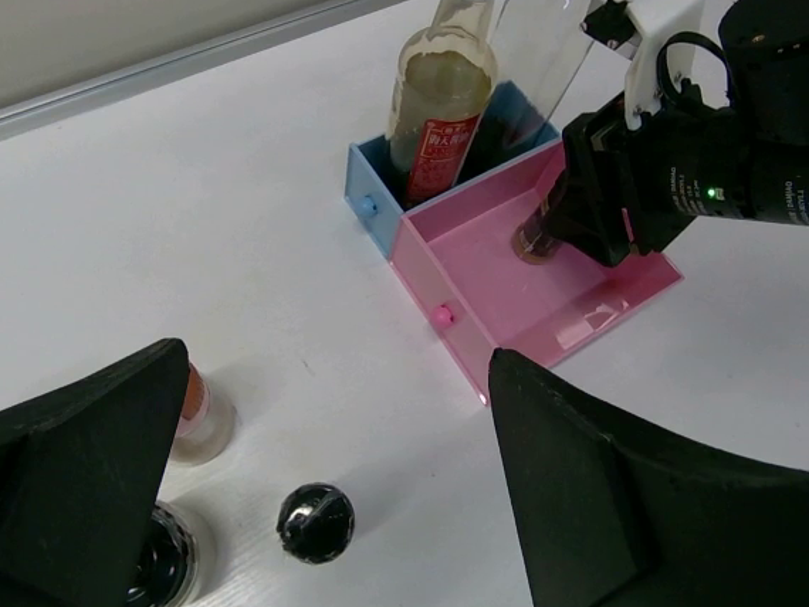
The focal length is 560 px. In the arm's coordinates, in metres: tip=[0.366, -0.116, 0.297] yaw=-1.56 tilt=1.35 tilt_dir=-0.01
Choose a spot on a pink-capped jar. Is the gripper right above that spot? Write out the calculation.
Pink-capped jar: pixel (205, 430)
Spot straight below the gripper: (314, 490)
Error right in the picture ≈ -0.074 m
Error up in the picture ≈ 0.030 m
Picture right, in the arm's axes = (cos(yaw), sin(yaw)) = (cos(-1.56), sin(-1.56)) = (0.011, -1.000)
Picture up, in the arm's axes = (-sin(yaw), cos(yaw)) = (1.000, 0.011)
Move = error right × picture right + error up × picture up = -0.074 × (0.011, -1.000) + 0.030 × (1.000, 0.011) = (0.029, 0.074) m
Target = tip + move = (0.366, -0.116) + (0.029, 0.074) = (0.395, -0.042) m
Length of the move = √(0.029² + 0.074²) = 0.079 m
Lined up (within 0.02 m)? 0.079 ≥ 0.02, so no
